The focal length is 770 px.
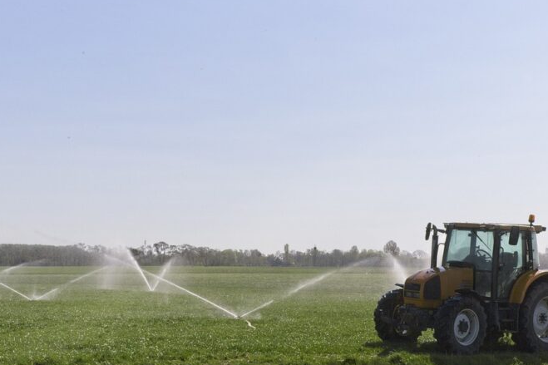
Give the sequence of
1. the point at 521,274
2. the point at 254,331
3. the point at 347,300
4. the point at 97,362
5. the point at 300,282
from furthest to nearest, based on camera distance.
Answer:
the point at 300,282, the point at 347,300, the point at 254,331, the point at 521,274, the point at 97,362

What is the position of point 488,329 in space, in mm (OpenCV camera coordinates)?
(5103, 3502, 18091)

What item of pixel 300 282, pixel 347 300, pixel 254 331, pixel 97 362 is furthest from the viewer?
pixel 300 282

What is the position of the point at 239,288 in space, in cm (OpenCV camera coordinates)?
(-255, 774, 5608)

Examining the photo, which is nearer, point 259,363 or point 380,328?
point 259,363

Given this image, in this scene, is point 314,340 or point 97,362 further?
point 314,340

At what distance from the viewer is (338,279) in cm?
7701

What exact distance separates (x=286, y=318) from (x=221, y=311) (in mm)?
4521

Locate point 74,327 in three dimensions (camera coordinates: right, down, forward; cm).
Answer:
(-609, 442, 2341)

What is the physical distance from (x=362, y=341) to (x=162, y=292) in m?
28.6

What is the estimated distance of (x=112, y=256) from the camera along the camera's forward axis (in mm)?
36159

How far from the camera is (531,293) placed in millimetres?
18102

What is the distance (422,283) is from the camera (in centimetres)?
1738

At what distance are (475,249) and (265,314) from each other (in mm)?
12501

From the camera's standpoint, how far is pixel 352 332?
21.9m

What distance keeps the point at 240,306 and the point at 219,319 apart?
9.36 m

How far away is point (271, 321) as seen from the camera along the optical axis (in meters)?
25.8

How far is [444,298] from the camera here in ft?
57.4

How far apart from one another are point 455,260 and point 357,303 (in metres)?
18.4

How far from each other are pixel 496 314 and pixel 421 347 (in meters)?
1.91

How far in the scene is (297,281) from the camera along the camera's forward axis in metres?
72.0

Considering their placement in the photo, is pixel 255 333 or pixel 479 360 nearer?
pixel 479 360

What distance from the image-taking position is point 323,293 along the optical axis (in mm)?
49032
